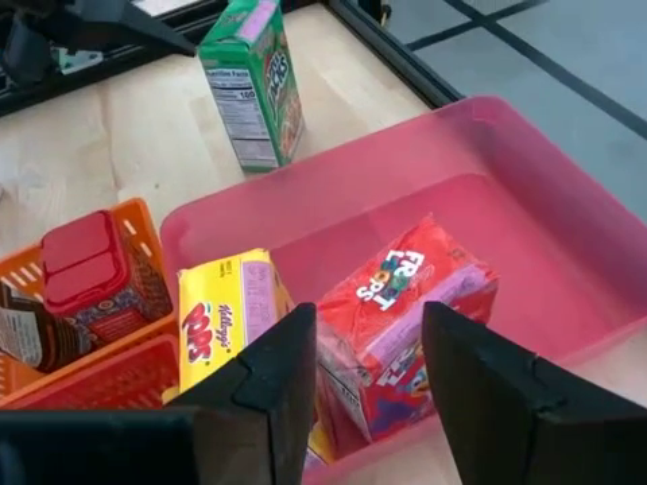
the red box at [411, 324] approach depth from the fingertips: 4cm
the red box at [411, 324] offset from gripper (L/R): right 2cm
